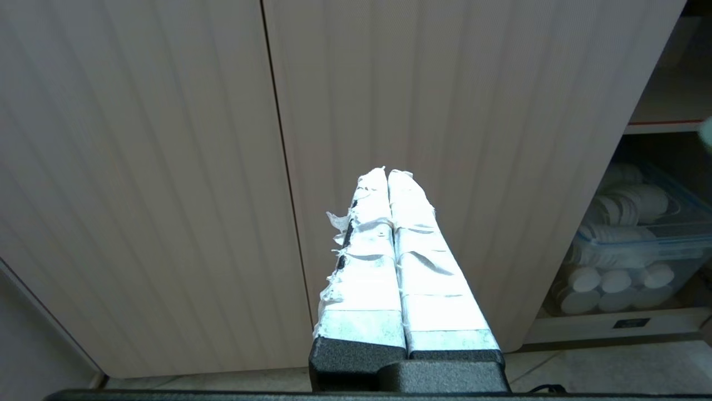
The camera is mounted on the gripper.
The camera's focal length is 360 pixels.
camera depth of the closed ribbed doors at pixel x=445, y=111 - 16 in
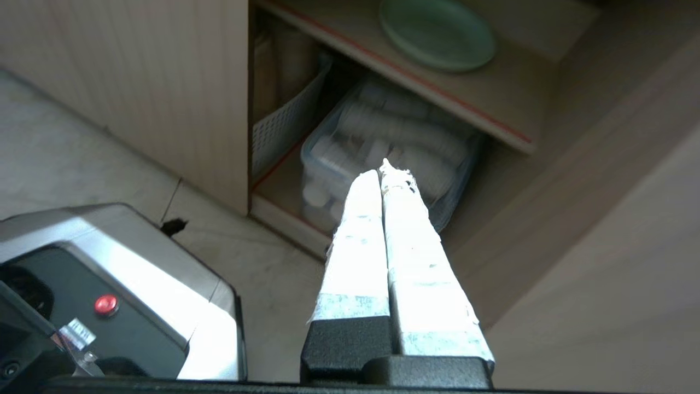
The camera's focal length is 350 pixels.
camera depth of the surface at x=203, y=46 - 19 in
